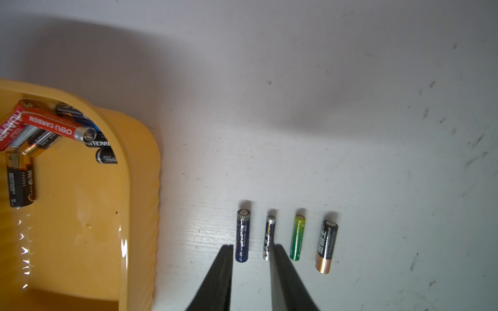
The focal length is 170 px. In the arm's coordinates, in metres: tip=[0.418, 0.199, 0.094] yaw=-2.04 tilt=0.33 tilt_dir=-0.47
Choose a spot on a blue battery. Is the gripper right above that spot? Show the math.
Blue battery: at (242, 214)
Going straight down, the gripper lands at: (249, 197)
Error right in the image ≈ -0.006 m
Error up in the image ≈ -0.012 m
Image right, in the arm's axes = (cos(yaw), sin(yaw)) = (cos(-2.04), sin(-2.04)) = (-0.452, -0.892)
Image up, in the arm's axes = (-sin(yaw), cos(yaw)) = (0.892, -0.452)
Move = error right × image right + error up × image up = -0.006 × (-0.452, -0.892) + (-0.012) × (0.892, -0.452) = (-0.008, 0.011) m
Target = tip + move = (0.418, 0.199) + (-0.008, 0.011) = (0.410, 0.210) m
Distance to move = √((-0.008)² + 0.011²) = 0.014 m
Lined up (within 0.02 m)? 0.014 < 0.02, so yes
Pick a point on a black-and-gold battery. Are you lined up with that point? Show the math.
Black-and-gold battery: at (329, 229)
Going straight down, the gripper lands at: (249, 197)
Error right in the image ≈ 0.078 m
Error up in the image ≈ -0.026 m
Image right, in the arm's axes = (cos(yaw), sin(yaw)) = (cos(-2.04), sin(-2.04)) = (-0.452, -0.892)
Image up, in the arm's axes = (-sin(yaw), cos(yaw)) = (0.892, -0.452)
Move = error right × image right + error up × image up = 0.078 × (-0.452, -0.892) + (-0.026) × (0.892, -0.452) = (-0.058, -0.058) m
Target = tip + move = (0.418, 0.199) + (-0.058, -0.058) = (0.360, 0.141) m
Distance to move = √((-0.058)² + (-0.058)²) = 0.082 m
Lined up (within 0.02 m)? 0.082 ≥ 0.02, so no
